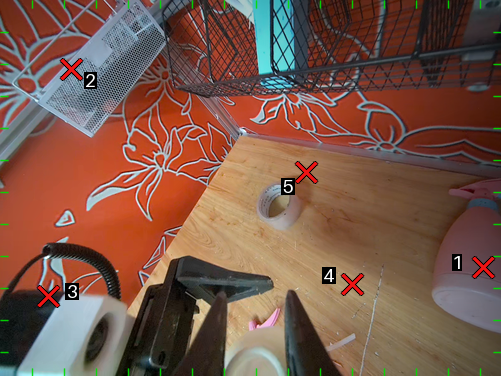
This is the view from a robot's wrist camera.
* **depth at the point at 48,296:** 10.2 cm
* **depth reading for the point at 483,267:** 21.7 cm
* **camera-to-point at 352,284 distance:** 35.2 cm
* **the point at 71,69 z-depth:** 35.8 cm
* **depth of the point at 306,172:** 51.5 cm
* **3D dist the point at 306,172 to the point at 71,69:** 48.9 cm
